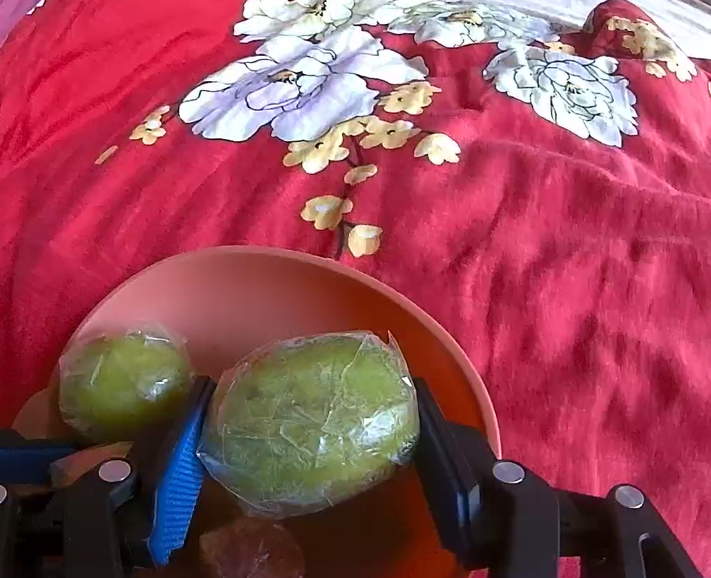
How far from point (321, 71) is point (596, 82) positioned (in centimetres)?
18.4

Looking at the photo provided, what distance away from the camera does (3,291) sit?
0.604 feet

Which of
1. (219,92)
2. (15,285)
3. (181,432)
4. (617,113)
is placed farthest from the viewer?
(219,92)

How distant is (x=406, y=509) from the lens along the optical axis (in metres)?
0.107

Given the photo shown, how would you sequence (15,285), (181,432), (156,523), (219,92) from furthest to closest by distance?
(219,92)
(15,285)
(181,432)
(156,523)

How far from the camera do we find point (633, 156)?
19.6cm

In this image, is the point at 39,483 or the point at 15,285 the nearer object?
the point at 39,483

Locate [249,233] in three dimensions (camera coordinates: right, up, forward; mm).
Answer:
(-46, 24, 183)

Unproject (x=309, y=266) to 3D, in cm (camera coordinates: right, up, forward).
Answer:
(-1.5, 0.8, 14.5)

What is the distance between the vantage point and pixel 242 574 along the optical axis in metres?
0.087

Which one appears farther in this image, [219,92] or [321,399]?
[219,92]

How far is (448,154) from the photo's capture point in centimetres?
19.0

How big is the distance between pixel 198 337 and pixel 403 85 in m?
0.191

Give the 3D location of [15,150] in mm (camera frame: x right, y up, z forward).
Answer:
(-277, 115, 263)

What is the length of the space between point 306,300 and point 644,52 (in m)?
0.305

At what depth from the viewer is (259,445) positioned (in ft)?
0.278

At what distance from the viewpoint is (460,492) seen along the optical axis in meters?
0.075

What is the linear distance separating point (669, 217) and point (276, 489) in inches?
7.15

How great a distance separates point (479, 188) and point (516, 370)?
0.081m

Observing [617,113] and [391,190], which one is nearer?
[391,190]

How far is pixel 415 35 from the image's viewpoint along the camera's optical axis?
293 millimetres

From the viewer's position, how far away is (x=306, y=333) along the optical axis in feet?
0.475

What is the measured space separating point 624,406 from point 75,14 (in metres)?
0.441
